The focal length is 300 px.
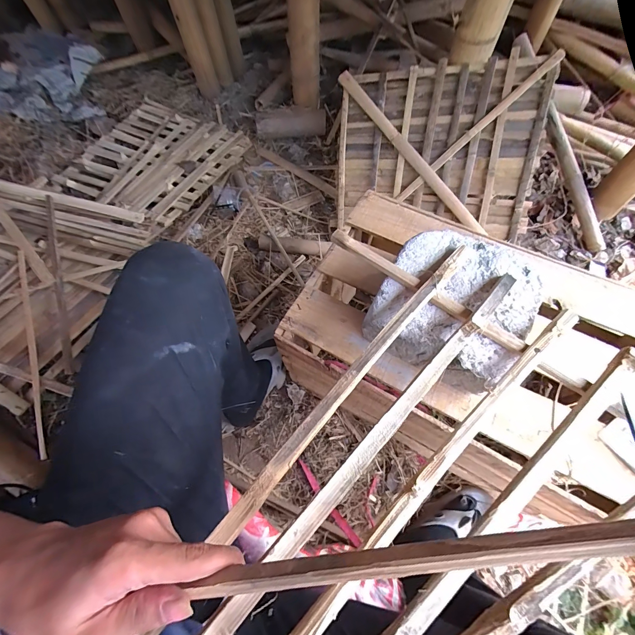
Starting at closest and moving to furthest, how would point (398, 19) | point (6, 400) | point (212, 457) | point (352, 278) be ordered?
point (212, 457) → point (352, 278) → point (6, 400) → point (398, 19)

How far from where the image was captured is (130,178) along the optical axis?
104.2 cm

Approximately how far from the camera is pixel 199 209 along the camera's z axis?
39.60 inches

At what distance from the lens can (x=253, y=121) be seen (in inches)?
46.33

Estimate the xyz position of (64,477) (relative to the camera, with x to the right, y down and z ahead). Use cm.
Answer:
(-25.9, 16.3, 31.1)

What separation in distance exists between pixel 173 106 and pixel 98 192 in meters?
0.549

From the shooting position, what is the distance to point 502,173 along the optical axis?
2.619ft

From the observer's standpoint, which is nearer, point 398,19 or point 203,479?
point 203,479

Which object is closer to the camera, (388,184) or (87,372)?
(87,372)

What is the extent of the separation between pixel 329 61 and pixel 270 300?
114.3cm

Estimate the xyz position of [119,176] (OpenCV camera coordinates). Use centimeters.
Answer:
(-68.7, -49.0, 104.5)

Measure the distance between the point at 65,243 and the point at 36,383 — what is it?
37.3 centimetres

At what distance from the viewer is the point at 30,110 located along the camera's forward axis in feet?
3.904

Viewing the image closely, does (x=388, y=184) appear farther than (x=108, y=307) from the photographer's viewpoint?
Yes

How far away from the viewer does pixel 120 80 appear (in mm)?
1380

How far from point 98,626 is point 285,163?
120.3 centimetres

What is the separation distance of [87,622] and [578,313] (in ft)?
2.205

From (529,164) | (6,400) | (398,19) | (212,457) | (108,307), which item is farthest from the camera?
(398,19)

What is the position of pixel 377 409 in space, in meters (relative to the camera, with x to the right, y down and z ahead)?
(0.140, 0.216, 0.721)

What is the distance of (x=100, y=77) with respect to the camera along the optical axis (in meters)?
1.409

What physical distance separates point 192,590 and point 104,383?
0.727 feet

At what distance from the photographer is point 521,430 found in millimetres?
431

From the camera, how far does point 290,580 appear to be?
171 mm
